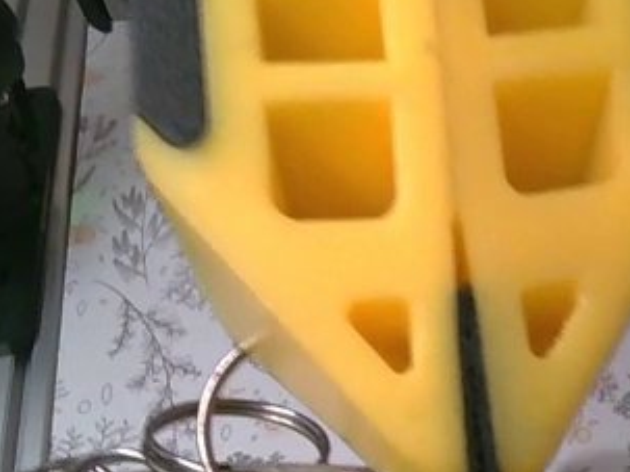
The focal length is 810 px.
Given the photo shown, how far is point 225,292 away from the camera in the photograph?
0.237 ft

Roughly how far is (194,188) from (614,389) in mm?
353

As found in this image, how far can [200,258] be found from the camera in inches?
2.84

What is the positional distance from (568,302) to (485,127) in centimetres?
1.6

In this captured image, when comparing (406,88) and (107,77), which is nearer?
(406,88)

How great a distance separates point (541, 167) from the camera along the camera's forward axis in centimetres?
7.4

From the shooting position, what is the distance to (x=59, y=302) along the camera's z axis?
45.0 centimetres

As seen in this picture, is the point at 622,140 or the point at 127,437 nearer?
the point at 622,140

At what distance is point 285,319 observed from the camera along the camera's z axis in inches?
2.55

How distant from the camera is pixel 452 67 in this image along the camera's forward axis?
6.7 cm

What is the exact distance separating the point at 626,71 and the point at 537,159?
12 millimetres

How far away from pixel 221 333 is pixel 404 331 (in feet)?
1.193

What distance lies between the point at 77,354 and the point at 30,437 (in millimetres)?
46

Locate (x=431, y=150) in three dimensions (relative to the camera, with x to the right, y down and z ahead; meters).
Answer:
(0.009, -0.007, 0.065)

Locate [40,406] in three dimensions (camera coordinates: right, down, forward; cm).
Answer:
(-12.8, 8.1, 40.9)

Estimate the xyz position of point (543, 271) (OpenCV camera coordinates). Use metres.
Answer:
(0.018, 0.003, 0.063)

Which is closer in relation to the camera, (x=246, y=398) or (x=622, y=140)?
(x=622, y=140)

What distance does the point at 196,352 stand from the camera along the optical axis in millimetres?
418

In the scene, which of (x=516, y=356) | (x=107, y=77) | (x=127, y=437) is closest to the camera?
(x=516, y=356)

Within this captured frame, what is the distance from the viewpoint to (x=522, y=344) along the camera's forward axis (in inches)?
2.47

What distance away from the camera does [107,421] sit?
0.398 meters

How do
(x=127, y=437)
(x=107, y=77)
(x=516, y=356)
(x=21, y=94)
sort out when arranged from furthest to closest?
1. (x=107, y=77)
2. (x=21, y=94)
3. (x=127, y=437)
4. (x=516, y=356)
